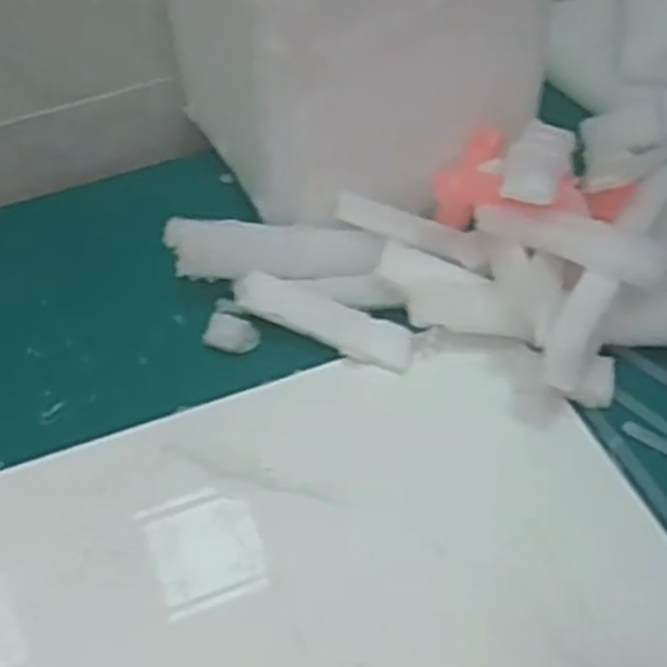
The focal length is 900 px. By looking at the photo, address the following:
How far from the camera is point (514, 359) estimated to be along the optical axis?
1.929 ft

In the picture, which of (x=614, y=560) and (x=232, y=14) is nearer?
(x=614, y=560)

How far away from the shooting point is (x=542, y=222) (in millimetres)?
549

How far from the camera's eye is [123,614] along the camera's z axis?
1.580 ft

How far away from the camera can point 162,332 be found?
63.8cm

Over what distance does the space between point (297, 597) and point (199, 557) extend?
0.062 meters

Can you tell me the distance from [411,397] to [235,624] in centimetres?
18.2

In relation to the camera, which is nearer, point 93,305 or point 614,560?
point 614,560

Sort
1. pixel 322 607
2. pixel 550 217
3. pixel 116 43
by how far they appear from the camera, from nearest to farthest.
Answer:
pixel 322 607 → pixel 550 217 → pixel 116 43

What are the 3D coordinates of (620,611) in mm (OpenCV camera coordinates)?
(151, 147, 475)

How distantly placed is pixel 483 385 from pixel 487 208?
0.370 feet

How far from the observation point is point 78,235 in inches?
27.76

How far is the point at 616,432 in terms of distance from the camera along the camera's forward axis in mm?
555

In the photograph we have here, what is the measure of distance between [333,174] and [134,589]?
303 mm

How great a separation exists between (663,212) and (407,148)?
181mm

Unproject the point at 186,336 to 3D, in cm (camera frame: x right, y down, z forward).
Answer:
(-10.4, 0.2, 63.3)

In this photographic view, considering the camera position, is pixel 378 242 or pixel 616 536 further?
pixel 378 242

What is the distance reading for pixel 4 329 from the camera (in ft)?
2.112

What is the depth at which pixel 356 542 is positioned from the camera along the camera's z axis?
50.8 cm

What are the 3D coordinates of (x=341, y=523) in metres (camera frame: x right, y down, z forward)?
(0.004, 0.110, 0.517)

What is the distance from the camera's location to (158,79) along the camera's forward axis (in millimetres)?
761

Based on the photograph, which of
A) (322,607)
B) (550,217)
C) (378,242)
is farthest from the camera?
(378,242)

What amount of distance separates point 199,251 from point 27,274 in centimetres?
15.9
